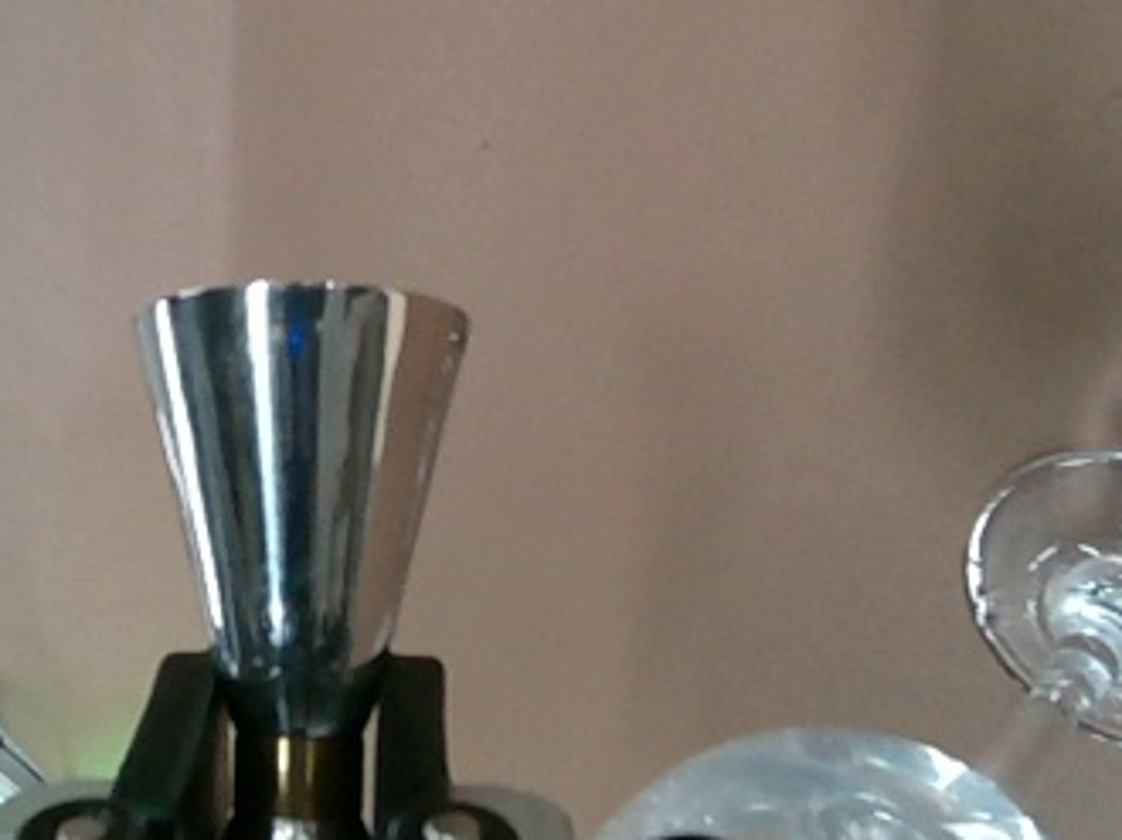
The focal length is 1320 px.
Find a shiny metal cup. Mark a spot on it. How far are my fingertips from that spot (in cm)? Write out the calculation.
Where the fingertips would meet: pixel (298, 784), depth: about 16.4 cm
Shiny metal cup: pixel (297, 392), depth: about 14.0 cm
Forward = object depth - fingertip depth = 14.0 - 16.4 = -2.4 cm
Right of the fingertips: about 0.1 cm
Down from the fingertips: about -5.1 cm
Distance = sqrt(forward^2 + right^2 + down^2) = sqrt((-2.4)^2 + 0.1^2 + (-5.1)^2) = 5.6 cm
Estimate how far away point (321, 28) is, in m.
0.410
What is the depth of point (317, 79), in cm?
41.8
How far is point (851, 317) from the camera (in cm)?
30.9
